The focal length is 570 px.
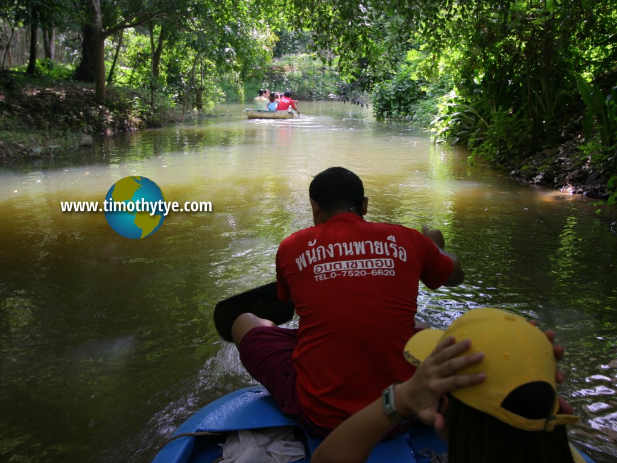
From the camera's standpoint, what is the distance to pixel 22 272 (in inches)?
186

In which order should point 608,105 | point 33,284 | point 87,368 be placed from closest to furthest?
point 87,368
point 33,284
point 608,105

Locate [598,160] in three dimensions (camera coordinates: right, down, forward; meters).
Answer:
(3.03, -0.74, 6.00)

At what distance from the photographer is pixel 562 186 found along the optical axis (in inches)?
311

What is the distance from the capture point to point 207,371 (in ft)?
10.6

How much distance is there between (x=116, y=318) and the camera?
391cm

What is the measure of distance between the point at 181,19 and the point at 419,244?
48.1 feet

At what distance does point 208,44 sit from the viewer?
14.6 metres

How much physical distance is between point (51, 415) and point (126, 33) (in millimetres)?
25899

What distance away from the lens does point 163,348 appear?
3500mm

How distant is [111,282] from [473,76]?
8553 millimetres

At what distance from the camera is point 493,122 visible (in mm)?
9726

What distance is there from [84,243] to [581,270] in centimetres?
447

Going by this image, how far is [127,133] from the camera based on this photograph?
16179 millimetres

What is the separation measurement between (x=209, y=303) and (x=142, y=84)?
20616 millimetres

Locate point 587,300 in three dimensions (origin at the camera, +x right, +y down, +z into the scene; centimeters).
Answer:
(198, 49, 408)

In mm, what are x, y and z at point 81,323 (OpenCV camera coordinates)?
(-1529, 617, 3846)

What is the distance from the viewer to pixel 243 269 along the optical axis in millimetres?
4763

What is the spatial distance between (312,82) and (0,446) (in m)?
43.4

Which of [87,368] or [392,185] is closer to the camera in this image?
[87,368]

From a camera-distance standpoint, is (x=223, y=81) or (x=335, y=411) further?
(x=223, y=81)

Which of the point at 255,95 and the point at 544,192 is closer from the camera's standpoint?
the point at 544,192

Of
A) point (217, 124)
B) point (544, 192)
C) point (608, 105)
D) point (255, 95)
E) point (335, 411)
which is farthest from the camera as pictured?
point (255, 95)
